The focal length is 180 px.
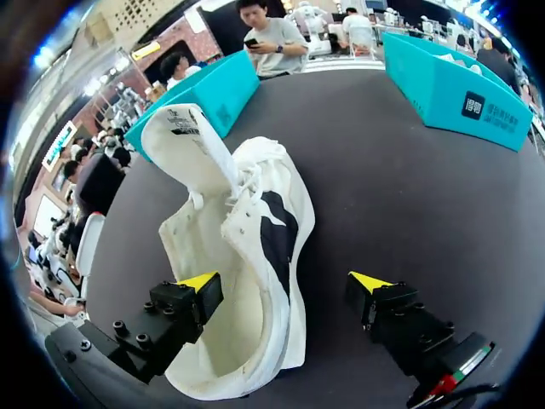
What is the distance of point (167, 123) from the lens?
0.09 meters

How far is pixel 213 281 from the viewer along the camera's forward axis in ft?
0.30

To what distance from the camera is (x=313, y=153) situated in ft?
0.85

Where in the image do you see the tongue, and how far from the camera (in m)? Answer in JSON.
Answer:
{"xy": [183, 137], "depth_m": 0.097}

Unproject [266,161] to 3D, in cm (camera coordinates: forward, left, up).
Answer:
(17.8, 1.8, 4.9)

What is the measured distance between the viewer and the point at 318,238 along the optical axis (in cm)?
19.5

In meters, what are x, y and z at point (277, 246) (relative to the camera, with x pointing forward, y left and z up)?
(0.129, 0.005, -0.027)

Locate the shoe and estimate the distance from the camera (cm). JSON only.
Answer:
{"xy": [248, 231], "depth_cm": 10.7}

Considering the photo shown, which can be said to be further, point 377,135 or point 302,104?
point 302,104

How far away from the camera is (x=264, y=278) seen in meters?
0.10

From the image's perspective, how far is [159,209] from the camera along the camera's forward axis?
0.32 metres

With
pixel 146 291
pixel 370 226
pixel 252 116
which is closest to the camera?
pixel 370 226

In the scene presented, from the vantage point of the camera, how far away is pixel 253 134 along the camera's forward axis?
332 mm

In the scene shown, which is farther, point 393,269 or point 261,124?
point 261,124

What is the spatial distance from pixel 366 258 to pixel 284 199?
0.10 m

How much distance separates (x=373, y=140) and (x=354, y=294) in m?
0.24

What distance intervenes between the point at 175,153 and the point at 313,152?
20.1cm

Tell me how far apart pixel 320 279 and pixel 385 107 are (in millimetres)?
335

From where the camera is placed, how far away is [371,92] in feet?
1.02
